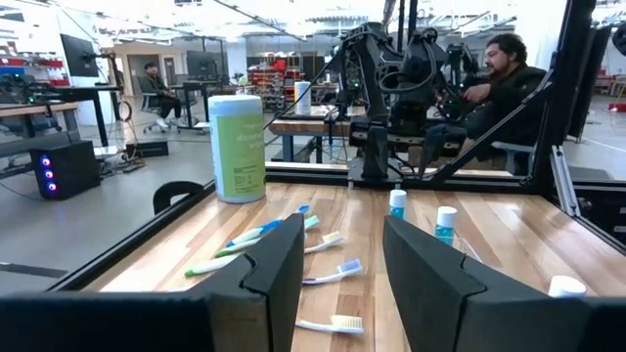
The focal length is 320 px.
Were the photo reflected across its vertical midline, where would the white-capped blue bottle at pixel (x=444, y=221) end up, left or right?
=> left
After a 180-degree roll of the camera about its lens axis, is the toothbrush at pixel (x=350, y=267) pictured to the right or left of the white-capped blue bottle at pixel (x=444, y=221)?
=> right
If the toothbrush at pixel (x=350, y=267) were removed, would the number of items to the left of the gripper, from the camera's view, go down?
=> no
